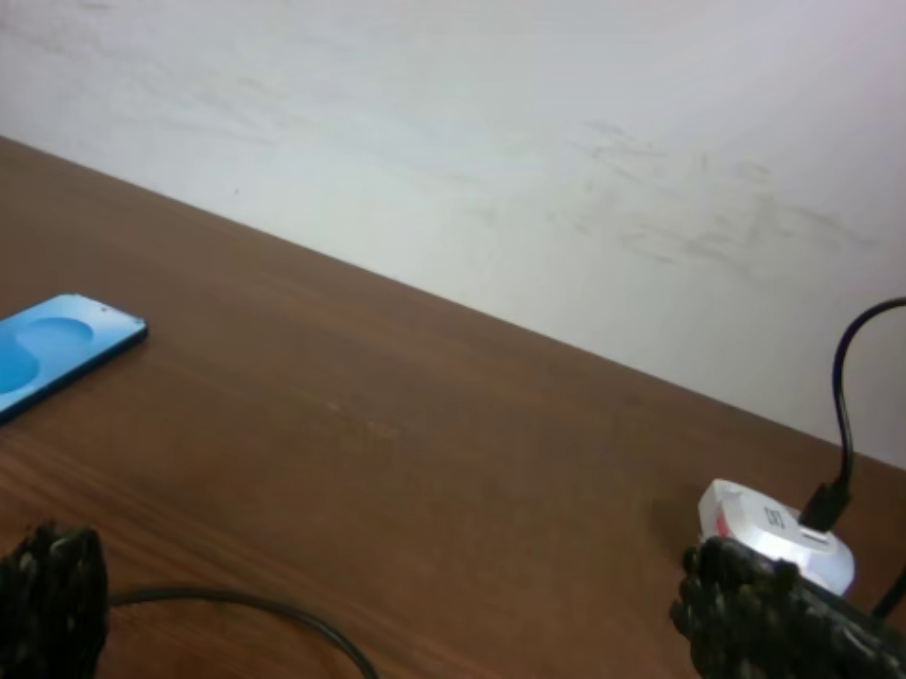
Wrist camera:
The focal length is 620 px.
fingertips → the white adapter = 31.3 centimetres.
